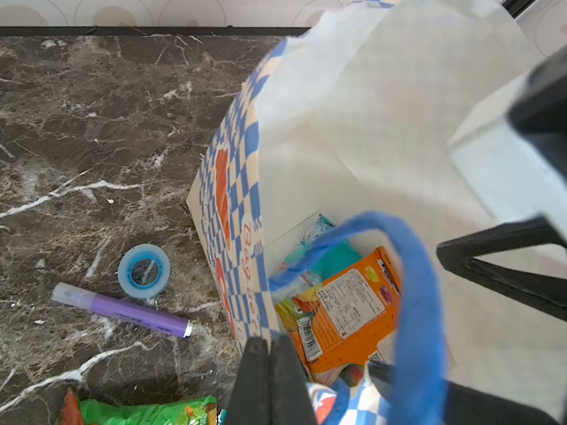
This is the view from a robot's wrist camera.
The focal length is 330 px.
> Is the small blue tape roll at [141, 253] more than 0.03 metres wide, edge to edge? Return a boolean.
true
